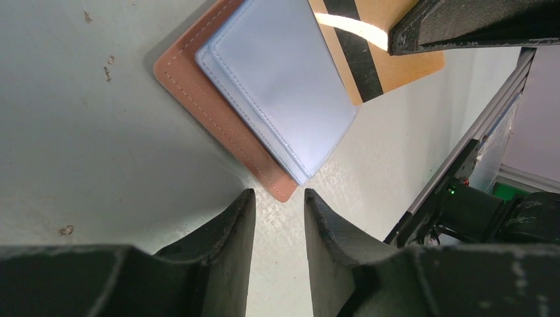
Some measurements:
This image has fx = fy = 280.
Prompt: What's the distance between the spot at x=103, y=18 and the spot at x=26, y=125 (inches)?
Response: 1.5

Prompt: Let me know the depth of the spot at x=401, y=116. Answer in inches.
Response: 9.4

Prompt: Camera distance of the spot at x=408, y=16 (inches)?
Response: 5.3

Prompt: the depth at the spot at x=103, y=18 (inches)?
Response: 3.3

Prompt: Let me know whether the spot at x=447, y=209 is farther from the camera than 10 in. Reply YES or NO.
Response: YES

